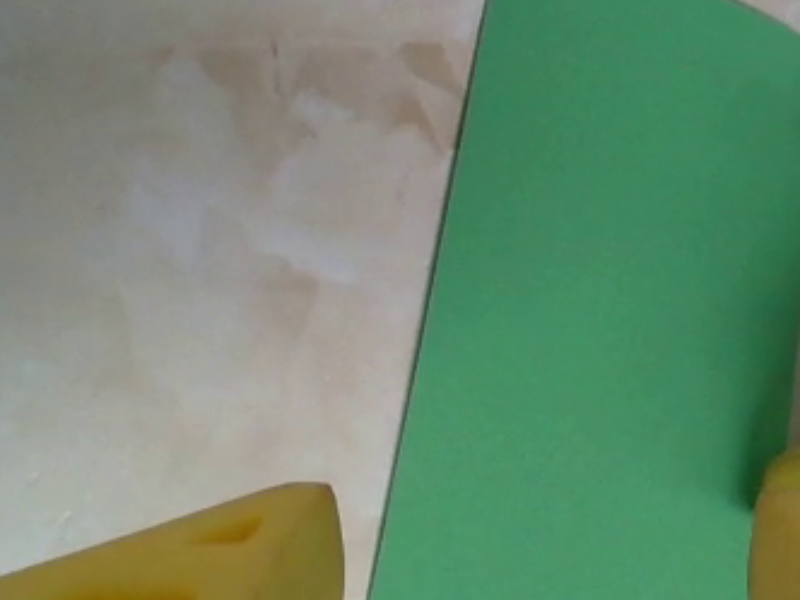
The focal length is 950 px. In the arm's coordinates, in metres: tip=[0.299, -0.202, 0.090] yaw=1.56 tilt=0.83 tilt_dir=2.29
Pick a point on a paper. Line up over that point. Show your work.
Paper: at (615, 374)
Going straight down, the gripper lands at: (246, 420)
Offset right in the picture ≈ 0.080 m
Offset up in the picture ≈ 0.002 m
Picture right, in the arm's axes = (cos(yaw), sin(yaw)) = (cos(1.56), sin(1.56)) = (0.011, 1.000)
Picture up, in the arm's axes = (-sin(yaw), cos(yaw)) = (-1.000, 0.011)
Move = offset right * picture right + offset up * picture up = 0.080 * (0.011, 1.000) + 0.002 * (-1.000, 0.011) = (-0.001, 0.080) m
New position = tip + move = (0.299, -0.202) + (-0.001, 0.080) = (0.298, -0.122) m
Length of the move = sqrt((-0.001)^2 + 0.080^2) = 0.080 m
Lined up before the move (within 0.02 m)? 0.080 >= 0.02, so no
